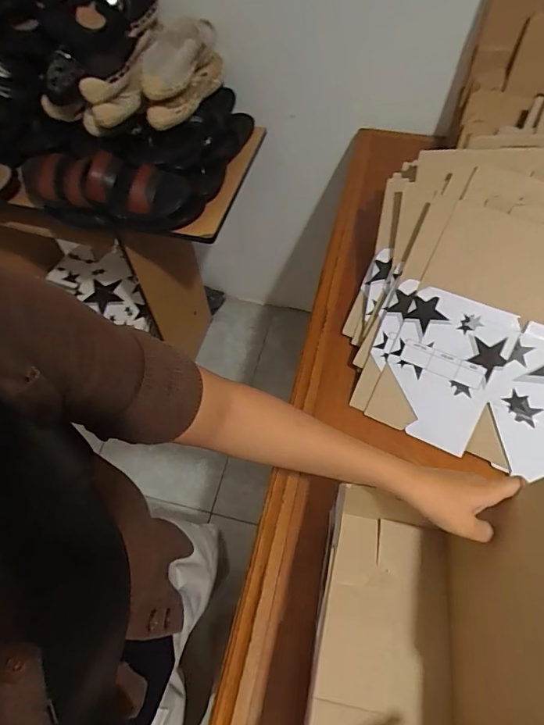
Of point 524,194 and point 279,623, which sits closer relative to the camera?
point 279,623

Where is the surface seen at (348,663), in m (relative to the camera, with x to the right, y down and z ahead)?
(0.082, 0.324, 0.472)

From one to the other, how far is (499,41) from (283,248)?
83.9 cm

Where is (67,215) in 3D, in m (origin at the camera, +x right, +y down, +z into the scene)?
(-0.394, -0.284, 0.848)

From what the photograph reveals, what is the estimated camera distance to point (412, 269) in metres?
0.639

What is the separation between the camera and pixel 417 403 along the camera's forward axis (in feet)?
2.013

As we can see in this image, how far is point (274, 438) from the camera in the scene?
41.4 centimetres

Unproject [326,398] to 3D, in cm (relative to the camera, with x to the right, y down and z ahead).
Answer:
(8.1, 5.3, 65.8)

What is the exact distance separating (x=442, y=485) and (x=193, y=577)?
0.372 metres

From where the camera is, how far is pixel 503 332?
1.888 ft

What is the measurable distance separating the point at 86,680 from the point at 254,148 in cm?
101.0

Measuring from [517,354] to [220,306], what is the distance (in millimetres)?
1157

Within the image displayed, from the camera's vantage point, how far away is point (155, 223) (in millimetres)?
841

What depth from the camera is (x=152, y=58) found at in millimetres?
848

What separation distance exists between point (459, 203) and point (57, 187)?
2.281 feet

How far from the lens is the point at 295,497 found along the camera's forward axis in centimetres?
57.6

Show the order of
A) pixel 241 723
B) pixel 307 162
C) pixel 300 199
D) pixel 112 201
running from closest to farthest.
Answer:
1. pixel 241 723
2. pixel 112 201
3. pixel 307 162
4. pixel 300 199

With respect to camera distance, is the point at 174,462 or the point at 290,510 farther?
the point at 174,462

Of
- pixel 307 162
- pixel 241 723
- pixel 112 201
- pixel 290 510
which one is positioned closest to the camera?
pixel 241 723

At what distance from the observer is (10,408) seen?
218mm

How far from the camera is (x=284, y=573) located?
521 millimetres

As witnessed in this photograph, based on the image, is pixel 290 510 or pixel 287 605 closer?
pixel 287 605

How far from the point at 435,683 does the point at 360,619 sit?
9.2 centimetres
